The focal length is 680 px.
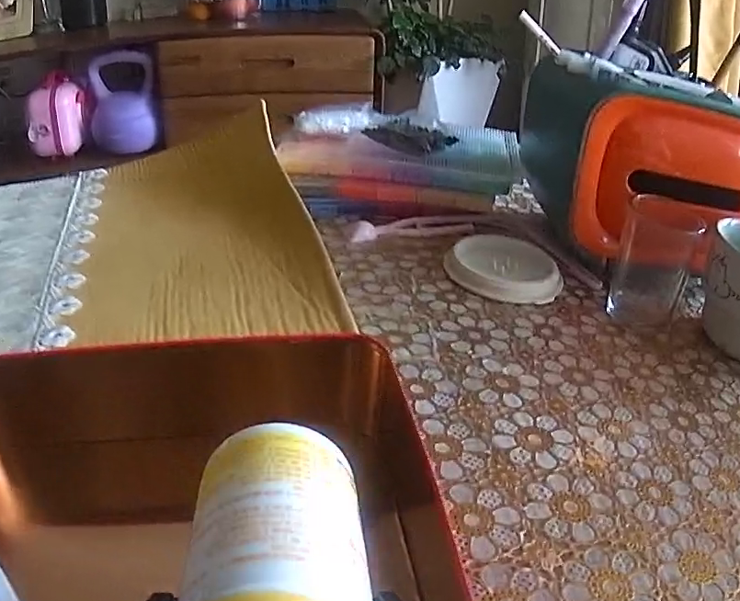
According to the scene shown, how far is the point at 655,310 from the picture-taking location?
0.441 meters

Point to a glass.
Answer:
(651,254)

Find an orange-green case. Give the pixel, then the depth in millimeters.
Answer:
[660, 162], 435 millimeters

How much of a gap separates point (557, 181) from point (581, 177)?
0.032m

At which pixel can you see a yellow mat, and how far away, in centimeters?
(191, 254), 47.0 centimeters

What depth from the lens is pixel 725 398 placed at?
377 mm

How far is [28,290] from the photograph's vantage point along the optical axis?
0.419m

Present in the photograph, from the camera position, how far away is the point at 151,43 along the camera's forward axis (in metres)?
1.515

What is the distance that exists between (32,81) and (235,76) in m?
0.676

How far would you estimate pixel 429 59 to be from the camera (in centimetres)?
155.1

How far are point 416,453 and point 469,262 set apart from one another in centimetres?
25.7

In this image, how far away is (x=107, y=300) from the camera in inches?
16.21

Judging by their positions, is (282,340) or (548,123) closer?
(282,340)

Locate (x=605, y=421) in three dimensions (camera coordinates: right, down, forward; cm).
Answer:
(12.7, 5.9, 34.8)

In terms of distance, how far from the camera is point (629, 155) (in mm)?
434

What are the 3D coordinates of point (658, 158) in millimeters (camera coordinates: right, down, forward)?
(196, -104, 433)

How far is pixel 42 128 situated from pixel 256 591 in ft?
5.599

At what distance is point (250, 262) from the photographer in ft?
1.520

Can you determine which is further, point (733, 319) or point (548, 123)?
point (548, 123)

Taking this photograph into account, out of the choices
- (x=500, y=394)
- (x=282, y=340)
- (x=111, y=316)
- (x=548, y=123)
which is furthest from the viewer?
(x=548, y=123)
